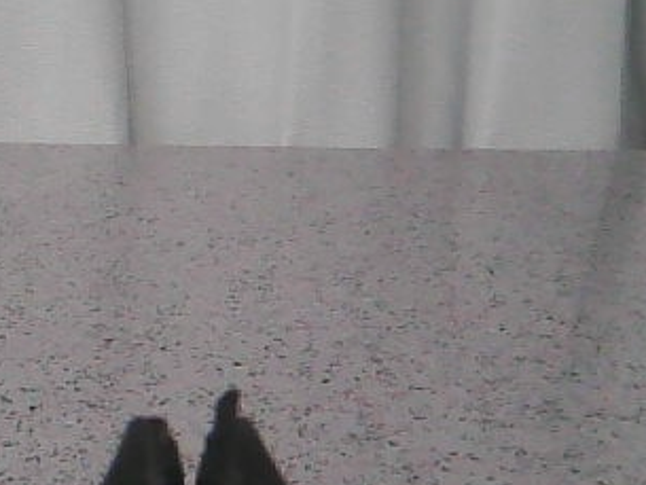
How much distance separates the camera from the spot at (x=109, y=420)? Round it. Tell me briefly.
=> 33 centimeters.
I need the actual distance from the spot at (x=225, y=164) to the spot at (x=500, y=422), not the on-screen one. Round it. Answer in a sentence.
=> It's about 29 centimeters.
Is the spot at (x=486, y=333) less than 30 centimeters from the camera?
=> No.
